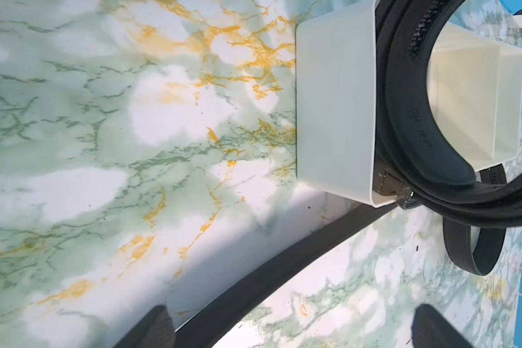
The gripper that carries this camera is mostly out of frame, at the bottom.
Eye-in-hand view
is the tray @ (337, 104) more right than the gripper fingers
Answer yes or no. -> yes
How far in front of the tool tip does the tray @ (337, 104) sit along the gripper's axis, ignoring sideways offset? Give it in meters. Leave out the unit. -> 0.127
